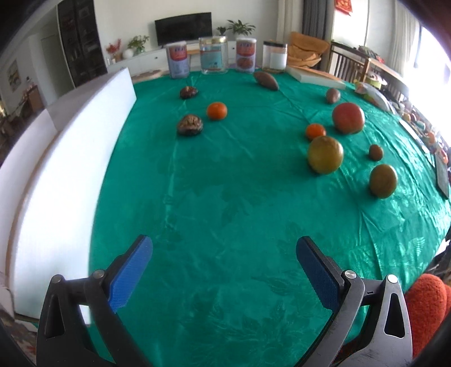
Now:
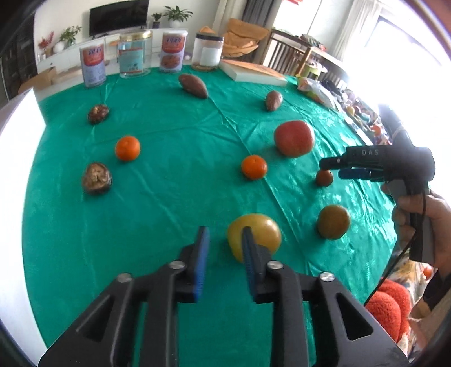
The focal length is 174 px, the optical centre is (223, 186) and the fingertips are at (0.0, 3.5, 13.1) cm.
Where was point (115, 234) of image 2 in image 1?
[202, 159]
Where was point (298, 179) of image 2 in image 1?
[353, 151]
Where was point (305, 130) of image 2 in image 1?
[357, 110]
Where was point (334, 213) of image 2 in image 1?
[382, 170]
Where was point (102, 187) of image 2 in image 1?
[195, 129]
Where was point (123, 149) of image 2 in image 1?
[213, 109]
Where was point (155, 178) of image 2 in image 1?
[238, 131]
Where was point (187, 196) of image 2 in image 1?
[263, 144]
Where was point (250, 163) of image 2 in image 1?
[312, 128]
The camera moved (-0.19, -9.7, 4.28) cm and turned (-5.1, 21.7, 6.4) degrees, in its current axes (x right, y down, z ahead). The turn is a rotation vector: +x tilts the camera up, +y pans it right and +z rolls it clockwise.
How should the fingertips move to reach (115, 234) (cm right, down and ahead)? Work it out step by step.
In image 1: (202, 159)
Lens distortion: too large to triangulate
Depth: about 15.4 cm
Right of the camera: about -11.4 cm
Down from the camera: about 5.0 cm
From the fingertips = (right, down, depth) - fingertips = (-11.4, 5.0, 15.4) - (0.0, 3.5, 13.1) = (-11.4, 1.5, 2.3) cm
Between the fingers? no
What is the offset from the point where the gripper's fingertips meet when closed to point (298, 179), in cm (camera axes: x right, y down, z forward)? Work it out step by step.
In image 1: (353, 151)
Lens distortion: too large to triangulate
Depth: about 25.7 cm
Right of the camera: about 11.8 cm
Down from the camera: about -1.1 cm
From the fingertips = (right, down, depth) - fingertips = (11.8, -1.1, 25.7) - (0.0, 3.5, 13.1) = (11.8, -4.6, 12.6) cm
Between the fingers? no
